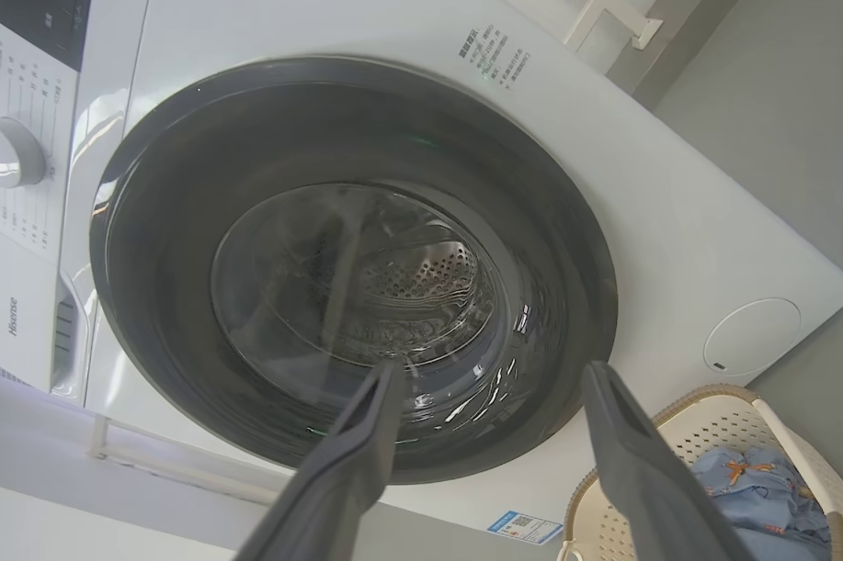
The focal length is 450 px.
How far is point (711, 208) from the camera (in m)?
0.396
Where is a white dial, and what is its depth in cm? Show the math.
Position in the image: (5, 153)
Edge pixels: (0, 118), (16, 187)
Apparent size = √((16 - 0)² + (187 - 118)²) = 71 px
True size ≈ 5.3 cm
Depth = focal length · true size / apparent size = 450 · 5.3 / 71 = 33.6 cm
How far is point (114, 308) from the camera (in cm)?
38.6
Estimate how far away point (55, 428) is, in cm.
150.4
